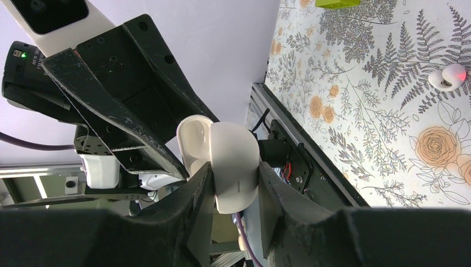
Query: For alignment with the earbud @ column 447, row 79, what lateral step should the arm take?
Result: right by 7.4 in
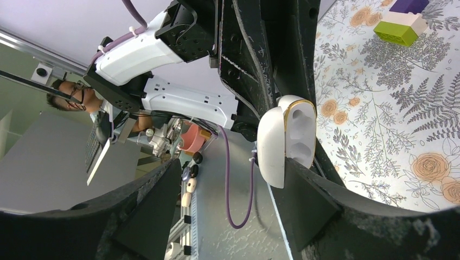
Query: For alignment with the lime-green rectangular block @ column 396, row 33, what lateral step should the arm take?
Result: right by 10.9 in
